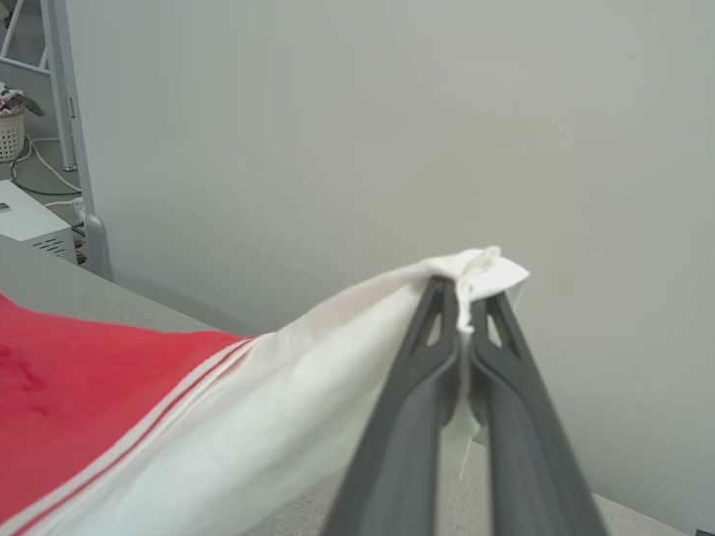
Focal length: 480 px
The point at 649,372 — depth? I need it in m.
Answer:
0.527 m
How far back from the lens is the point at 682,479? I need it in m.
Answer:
0.571 m
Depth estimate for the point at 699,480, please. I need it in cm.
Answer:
55.8 cm
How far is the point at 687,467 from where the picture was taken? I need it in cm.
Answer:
55.8 cm
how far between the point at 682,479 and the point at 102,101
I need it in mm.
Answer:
1003 mm
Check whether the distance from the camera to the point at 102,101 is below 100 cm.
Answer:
Yes
